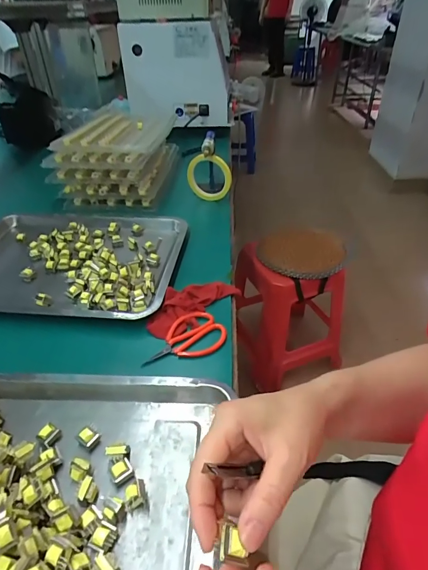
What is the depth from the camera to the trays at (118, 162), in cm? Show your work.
Edge pixels: (42, 161), (174, 161)
Physical size parallel to the image plane ≈ 31.7 cm
Size in pixels = 174 − 42 = 132 px
Focal length ≈ 360 px
Depth = focal length × physical size / size in pixels = 360 × 31.7 / 132 = 86.5 cm
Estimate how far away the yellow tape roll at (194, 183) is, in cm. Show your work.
Edge pixels: (213, 154), (213, 201)
Physical size parallel to the image plane ≈ 10.2 cm
Size in pixels = 201 − 154 = 47 px
Depth = focal length × physical size / size in pixels = 360 × 10.2 / 47 = 78.1 cm
